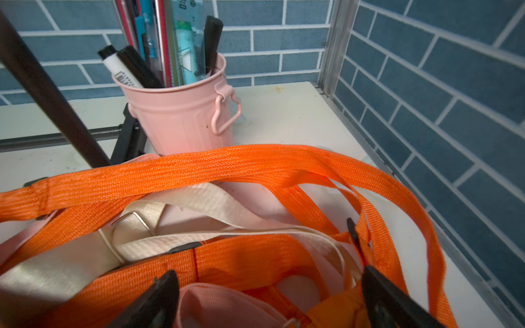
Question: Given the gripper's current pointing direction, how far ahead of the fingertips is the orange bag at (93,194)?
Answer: Approx. 5.8 centimeters.

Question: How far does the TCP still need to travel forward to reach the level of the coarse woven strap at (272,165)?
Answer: Approximately 9.0 centimeters.

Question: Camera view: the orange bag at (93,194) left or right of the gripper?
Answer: Confirmed: left.

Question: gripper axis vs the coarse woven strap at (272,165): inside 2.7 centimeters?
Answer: yes

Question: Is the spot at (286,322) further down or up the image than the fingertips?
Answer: The spot at (286,322) is further down in the image.

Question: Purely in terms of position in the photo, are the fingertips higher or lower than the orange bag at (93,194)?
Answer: In the photo, the fingertips appear lower than the orange bag at (93,194).

